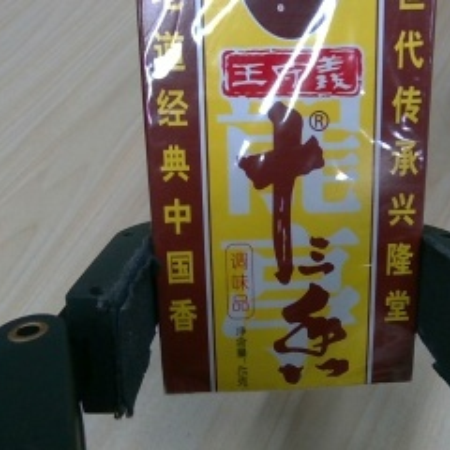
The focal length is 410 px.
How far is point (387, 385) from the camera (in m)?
0.146
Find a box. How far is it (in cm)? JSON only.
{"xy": [287, 81], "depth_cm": 7.8}
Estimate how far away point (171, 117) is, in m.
0.079
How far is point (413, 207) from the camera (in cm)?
8.3
